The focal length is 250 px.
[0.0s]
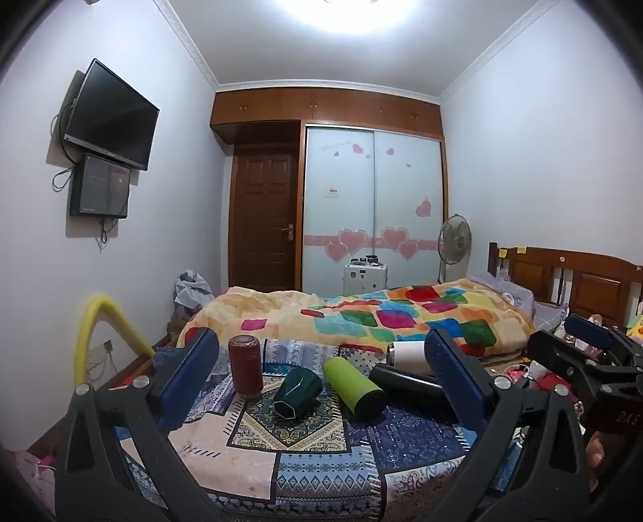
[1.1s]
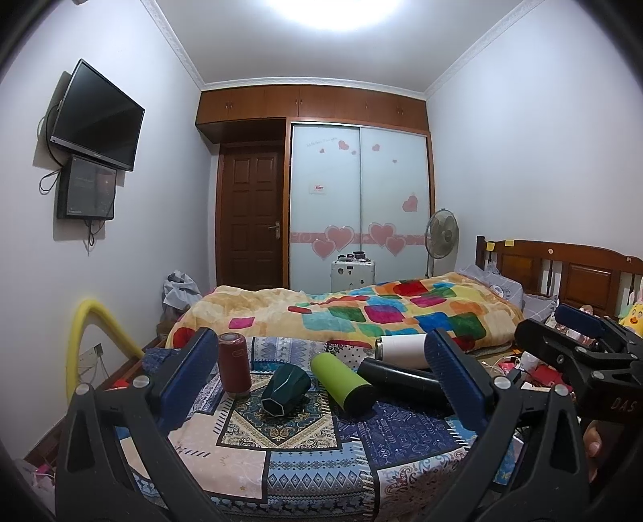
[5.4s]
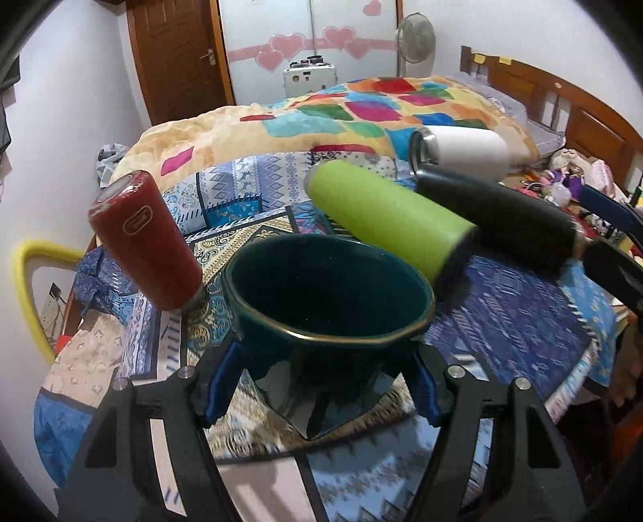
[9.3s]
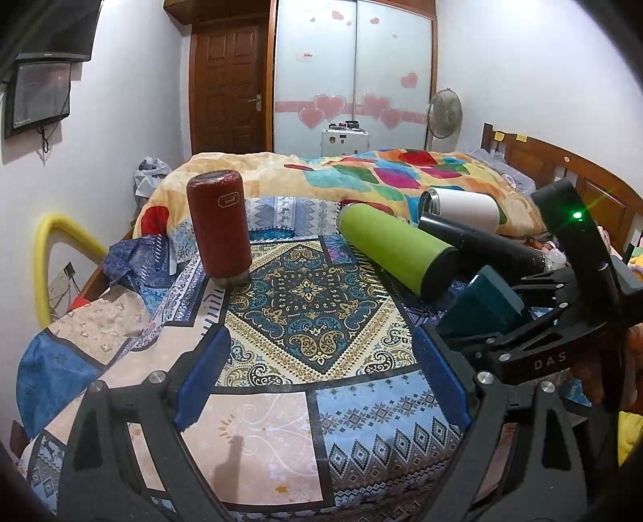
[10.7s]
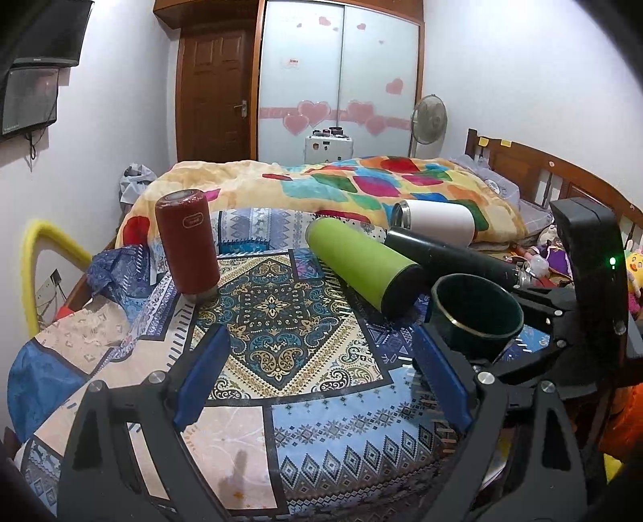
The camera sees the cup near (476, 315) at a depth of seventeen centimetres.
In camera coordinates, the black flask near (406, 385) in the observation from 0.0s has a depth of thirty-eight centimetres.
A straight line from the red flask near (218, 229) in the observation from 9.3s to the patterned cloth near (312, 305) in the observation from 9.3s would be twelve centimetres long.
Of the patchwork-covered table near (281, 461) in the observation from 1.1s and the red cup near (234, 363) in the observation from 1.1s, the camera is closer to the patchwork-covered table.
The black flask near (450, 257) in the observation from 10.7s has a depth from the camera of twenty-seven centimetres.
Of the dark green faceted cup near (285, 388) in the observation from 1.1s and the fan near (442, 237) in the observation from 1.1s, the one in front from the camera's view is the dark green faceted cup.
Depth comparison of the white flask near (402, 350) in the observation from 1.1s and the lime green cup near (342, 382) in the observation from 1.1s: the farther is the white flask.
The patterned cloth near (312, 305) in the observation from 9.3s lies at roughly twenty-five centimetres from the camera.
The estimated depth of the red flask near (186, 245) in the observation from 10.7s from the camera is twenty-two centimetres.
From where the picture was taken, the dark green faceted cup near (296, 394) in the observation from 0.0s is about thirty-six centimetres away.
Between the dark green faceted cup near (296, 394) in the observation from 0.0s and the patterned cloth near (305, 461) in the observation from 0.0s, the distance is twelve centimetres.
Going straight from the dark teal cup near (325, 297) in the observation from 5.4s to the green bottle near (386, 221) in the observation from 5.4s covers eight centimetres.
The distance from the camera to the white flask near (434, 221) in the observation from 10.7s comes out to thirty-five centimetres.
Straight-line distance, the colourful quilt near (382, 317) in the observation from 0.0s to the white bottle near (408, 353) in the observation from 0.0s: fifty-one centimetres.
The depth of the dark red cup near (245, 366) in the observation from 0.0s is thirty-nine centimetres.
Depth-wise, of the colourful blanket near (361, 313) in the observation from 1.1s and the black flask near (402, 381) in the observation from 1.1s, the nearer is the black flask.
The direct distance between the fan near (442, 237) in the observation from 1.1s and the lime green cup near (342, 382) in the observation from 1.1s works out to one hundred eighty-four centimetres.
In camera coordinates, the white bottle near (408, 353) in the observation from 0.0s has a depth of forty-eight centimetres.
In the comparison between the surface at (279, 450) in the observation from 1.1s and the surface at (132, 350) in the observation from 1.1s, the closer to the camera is the surface at (279, 450) in the observation from 1.1s.
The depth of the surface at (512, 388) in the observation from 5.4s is six centimetres.
